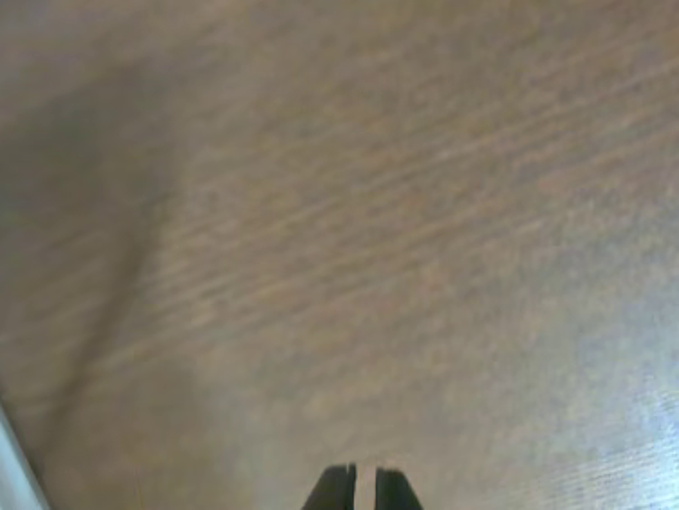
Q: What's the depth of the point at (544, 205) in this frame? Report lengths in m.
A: 0.188 m.
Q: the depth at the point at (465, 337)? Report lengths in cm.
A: 19.6 cm.
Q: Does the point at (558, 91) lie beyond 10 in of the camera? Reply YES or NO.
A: NO.
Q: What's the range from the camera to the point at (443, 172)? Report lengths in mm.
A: 192 mm.
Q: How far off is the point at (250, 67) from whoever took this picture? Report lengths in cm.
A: 20.0 cm.
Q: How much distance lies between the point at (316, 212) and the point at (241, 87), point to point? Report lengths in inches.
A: 1.9 in.
